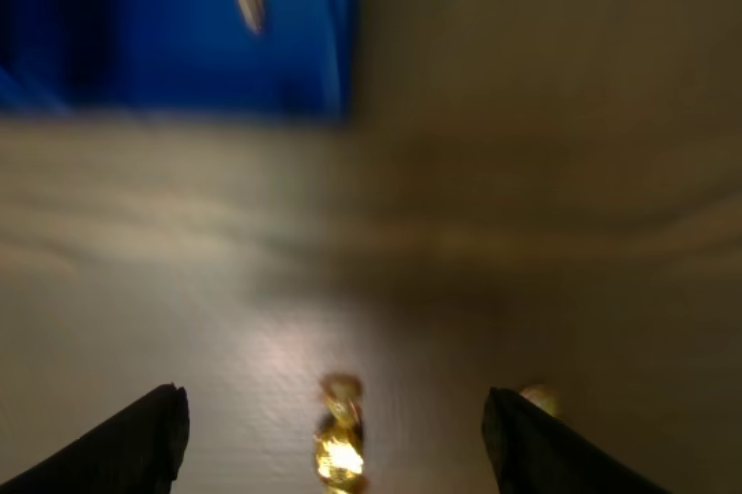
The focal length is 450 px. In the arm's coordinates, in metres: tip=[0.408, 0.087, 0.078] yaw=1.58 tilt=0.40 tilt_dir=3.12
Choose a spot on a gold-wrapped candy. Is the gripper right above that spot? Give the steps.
Gold-wrapped candy: pixel (338, 434)
Where the gripper would land: (341, 304)
Gap right in the image ≈ 0.000 m
Gap up in the image ≈ -0.057 m
Image right, in the arm's axes = (cos(yaw), sin(yaw)) = (cos(1.58), sin(1.58)) = (-0.009, 1.000)
Image up, in the arm's axes = (-sin(yaw), cos(yaw)) = (-1.000, -0.009)
Move = gap right × image right + gap up × image up = 0.000 × (-0.009, 1.000) + (-0.057) × (-1.000, -0.009) = (0.057, 0.001) m
Goal = tip + move = (0.408, 0.087) + (0.057, 0.001) = (0.465, 0.088) m
Length of the move = √(0.057² + 0.001²) = 0.057 m
Lined up (within 0.02 m)? 0.057 ≥ 0.02, so no
